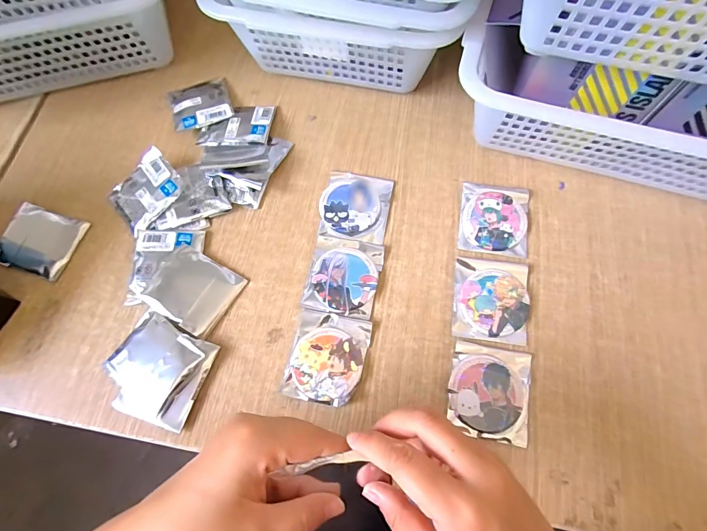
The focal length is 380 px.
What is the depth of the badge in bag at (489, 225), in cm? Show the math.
Edges: (494, 186), (494, 254)
Actual size ≈ 7.0 cm
Size in the image = 254 - 186 = 68 px
Distance = focal length · actual size / size in the image = 380 · 7.0 / 68 = 39.1 cm
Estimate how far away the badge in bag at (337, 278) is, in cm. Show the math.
Edges: (354, 240), (336, 314)
Actual size ≈ 7.5 cm
Size in the image = √((354 - 336)² + (314 - 240)²) = 76 px
Distance = focal length · actual size / size in the image = 380 · 7.5 / 76 = 37.5 cm
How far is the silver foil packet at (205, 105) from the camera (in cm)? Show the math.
Edges: (171, 112), (230, 97)
Actual size ≈ 7.1 cm
Size in the image = √((230 - 171)² + (112 - 97)²) = 61 px
Distance = focal length · actual size / size in the image = 380 · 7.1 / 61 = 44.2 cm
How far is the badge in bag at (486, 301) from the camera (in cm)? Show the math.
Edges: (491, 260), (491, 341)
Actual size ≈ 7.7 cm
Size in the image = 341 - 260 = 81 px
Distance = focal length · actual size / size in the image = 380 · 7.7 / 81 = 36.1 cm
